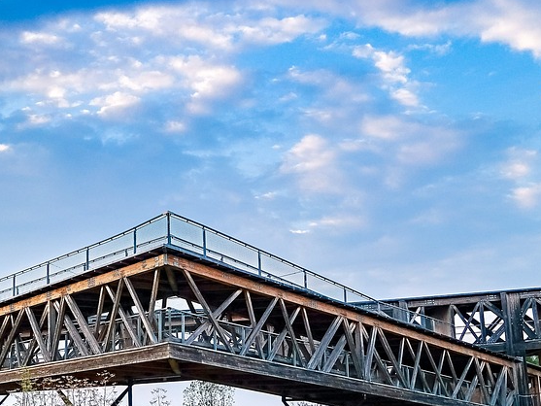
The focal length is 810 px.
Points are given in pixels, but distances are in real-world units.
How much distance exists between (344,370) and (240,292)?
273 inches

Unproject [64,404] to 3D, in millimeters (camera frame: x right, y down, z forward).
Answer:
(-3272, 3208, 12518)

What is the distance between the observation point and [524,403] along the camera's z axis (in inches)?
1664

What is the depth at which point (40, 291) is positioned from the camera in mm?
28753

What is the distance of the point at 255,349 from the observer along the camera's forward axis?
26517 mm

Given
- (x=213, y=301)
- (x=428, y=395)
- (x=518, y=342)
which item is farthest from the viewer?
(x=518, y=342)

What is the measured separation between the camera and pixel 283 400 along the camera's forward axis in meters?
31.5

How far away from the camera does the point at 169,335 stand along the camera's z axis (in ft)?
77.6

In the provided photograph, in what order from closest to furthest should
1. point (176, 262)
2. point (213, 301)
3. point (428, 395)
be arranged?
point (176, 262), point (213, 301), point (428, 395)

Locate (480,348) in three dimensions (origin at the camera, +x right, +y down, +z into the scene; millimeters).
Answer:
(10084, 7076, 40007)

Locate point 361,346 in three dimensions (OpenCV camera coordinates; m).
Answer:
(3.47, 5.52, 31.32)

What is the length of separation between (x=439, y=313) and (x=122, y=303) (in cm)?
2361

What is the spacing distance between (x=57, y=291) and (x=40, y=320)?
228 centimetres

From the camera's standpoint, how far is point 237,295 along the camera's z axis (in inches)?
1029

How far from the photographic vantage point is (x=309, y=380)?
27.5 m

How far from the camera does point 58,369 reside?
26.0 meters

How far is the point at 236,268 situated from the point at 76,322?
21.3 feet

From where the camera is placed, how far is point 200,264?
2443 centimetres

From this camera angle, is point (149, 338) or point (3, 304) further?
point (3, 304)

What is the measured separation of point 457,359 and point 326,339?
45.3ft

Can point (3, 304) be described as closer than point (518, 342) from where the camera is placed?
Yes

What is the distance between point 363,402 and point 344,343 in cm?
371
